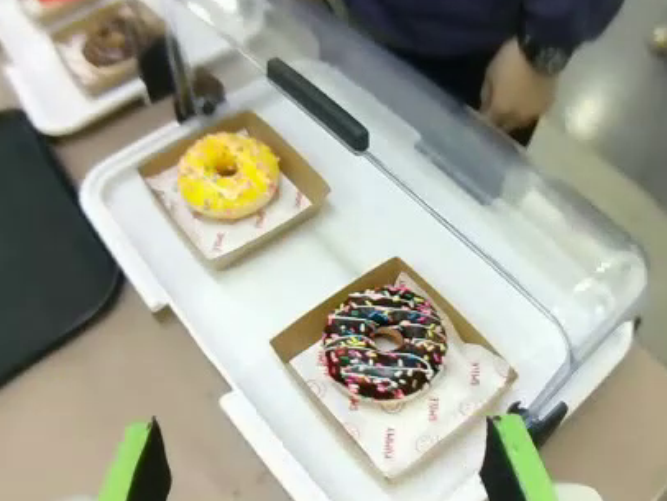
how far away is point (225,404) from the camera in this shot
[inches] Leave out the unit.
16.4

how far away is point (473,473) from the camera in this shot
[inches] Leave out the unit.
15.1

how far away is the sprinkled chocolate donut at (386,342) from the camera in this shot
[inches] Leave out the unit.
17.6

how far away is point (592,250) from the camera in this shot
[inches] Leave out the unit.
12.6

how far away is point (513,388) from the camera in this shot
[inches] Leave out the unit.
16.6

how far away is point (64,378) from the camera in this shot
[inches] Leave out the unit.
17.9

